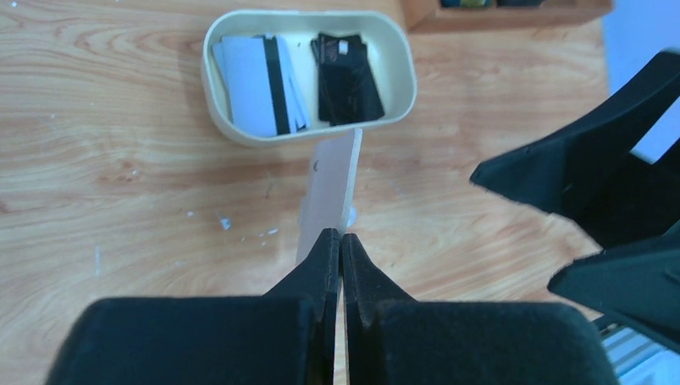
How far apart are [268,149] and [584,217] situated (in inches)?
9.60

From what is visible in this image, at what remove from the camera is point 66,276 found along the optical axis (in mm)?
257

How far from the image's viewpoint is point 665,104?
0.176 metres

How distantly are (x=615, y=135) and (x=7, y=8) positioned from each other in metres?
0.386

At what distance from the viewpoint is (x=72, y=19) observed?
0.876ft

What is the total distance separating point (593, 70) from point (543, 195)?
0.509 metres

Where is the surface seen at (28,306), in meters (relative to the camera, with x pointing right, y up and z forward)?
(-0.211, -0.077, 0.247)

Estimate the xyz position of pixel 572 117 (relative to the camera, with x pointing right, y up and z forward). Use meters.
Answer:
(0.348, 0.113, 0.537)

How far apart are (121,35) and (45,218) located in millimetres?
146

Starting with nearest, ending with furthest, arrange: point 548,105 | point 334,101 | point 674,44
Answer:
point 334,101, point 548,105, point 674,44

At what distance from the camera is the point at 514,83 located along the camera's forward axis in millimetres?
480

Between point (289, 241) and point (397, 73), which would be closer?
point (289, 241)

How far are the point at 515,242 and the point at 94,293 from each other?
45.2 cm

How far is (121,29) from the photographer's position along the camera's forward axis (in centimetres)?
28.1

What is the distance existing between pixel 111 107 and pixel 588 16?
1.975ft

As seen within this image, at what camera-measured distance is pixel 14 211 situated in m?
0.247

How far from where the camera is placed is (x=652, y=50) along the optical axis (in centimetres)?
59.6

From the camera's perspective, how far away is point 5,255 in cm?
24.4

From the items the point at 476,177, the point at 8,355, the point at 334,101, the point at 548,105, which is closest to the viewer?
the point at 476,177

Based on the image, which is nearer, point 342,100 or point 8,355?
point 8,355

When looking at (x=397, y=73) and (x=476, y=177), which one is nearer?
(x=476, y=177)

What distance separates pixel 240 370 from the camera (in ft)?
0.100

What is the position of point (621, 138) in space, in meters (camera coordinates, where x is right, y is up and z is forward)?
(0.145, 0.028, 0.184)
